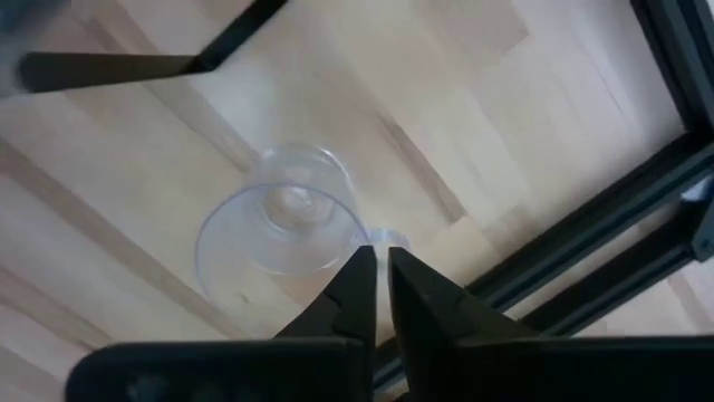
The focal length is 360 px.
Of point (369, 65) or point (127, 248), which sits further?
point (127, 248)

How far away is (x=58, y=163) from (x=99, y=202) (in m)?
0.03

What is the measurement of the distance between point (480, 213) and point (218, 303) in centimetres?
19.1

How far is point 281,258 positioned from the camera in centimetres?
23.9

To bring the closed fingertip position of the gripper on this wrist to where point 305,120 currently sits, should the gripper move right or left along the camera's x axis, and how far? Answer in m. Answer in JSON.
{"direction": "left", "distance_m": 0.040}

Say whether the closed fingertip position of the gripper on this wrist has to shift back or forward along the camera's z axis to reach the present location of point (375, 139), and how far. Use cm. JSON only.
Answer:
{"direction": "forward", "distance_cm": 11.2}

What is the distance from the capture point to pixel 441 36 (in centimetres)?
20.2

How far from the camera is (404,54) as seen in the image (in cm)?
20.4

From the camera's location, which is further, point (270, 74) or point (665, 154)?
point (665, 154)

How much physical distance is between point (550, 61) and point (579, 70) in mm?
20

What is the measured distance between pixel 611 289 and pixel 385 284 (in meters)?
0.16

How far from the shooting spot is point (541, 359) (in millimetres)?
39

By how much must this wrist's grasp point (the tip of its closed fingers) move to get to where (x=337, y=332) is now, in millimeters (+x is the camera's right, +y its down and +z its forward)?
(-13, 3, -50)

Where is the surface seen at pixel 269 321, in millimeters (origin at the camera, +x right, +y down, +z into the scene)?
(-61, 88, 261)

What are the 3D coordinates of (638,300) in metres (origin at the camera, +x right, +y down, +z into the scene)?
(0.221, 0.080, 0.281)

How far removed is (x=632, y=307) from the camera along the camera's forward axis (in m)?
0.28

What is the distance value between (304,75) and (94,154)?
0.13 m

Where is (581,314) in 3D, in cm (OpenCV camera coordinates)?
(16.3, 8.3, 25.8)

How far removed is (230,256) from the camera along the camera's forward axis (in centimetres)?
24.0

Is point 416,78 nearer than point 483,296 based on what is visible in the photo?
Yes

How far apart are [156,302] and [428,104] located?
22.4cm

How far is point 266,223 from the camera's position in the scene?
23.3 centimetres

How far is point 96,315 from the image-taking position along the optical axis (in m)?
0.25

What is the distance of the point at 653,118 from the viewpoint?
0.23 meters

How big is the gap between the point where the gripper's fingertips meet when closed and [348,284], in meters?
0.03
